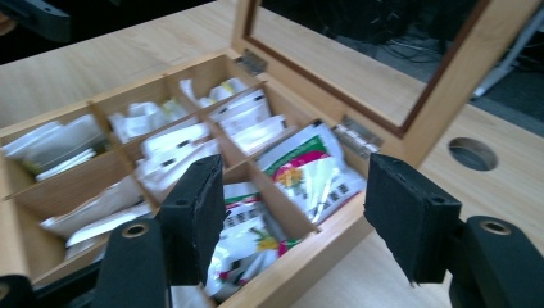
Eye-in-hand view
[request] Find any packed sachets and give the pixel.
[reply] (308,170)
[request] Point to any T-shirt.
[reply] No T-shirt in view, so I can't say.
